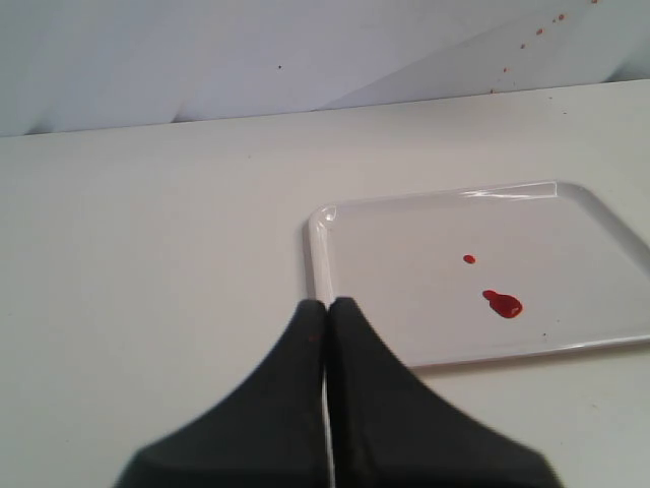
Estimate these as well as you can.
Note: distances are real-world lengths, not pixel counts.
As the crow flies, the spot at [149, 238] to the spot at [120, 463] is 218 mm.
Checking the spot at [566, 248] against the spot at [120, 463], the one with less depth is the spot at [120, 463].
Looking at the spot at [645, 253] and the spot at [149, 238], what sits nearer the lens is the spot at [645, 253].
